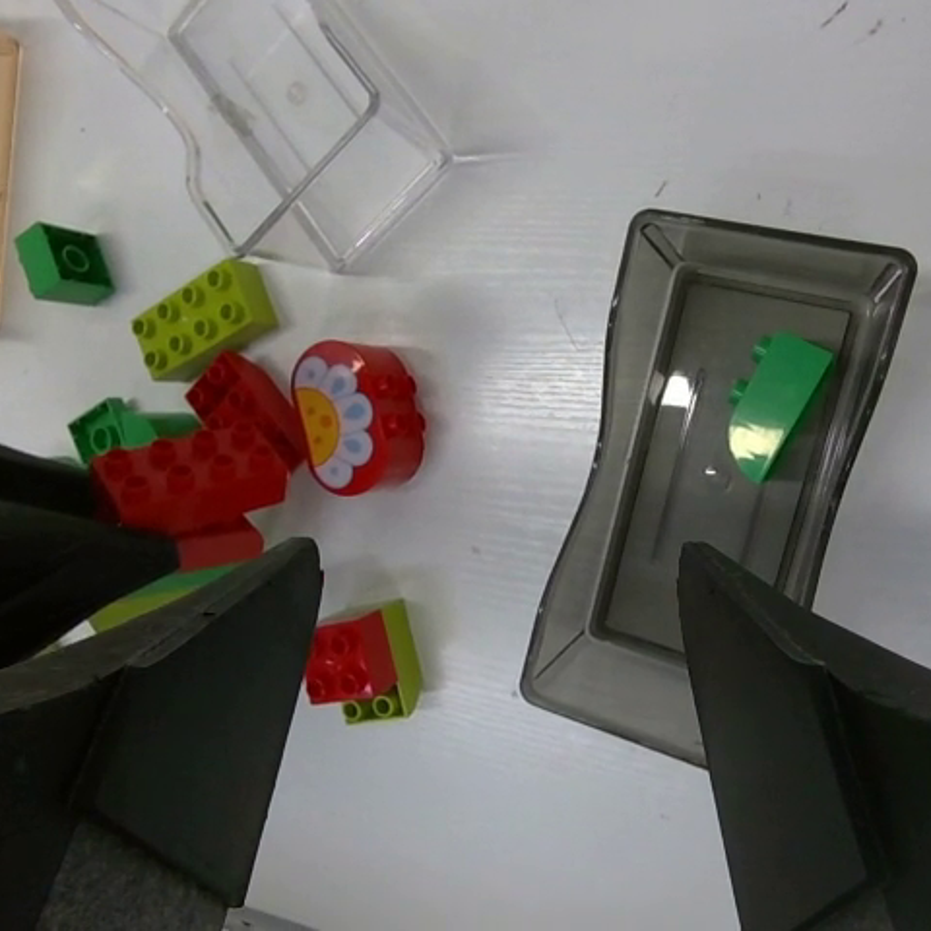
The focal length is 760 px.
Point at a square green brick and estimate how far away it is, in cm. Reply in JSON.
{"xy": [63, 260], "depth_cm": 35.7}
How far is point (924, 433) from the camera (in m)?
0.26
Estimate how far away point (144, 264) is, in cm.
37.2
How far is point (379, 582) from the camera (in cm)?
33.8
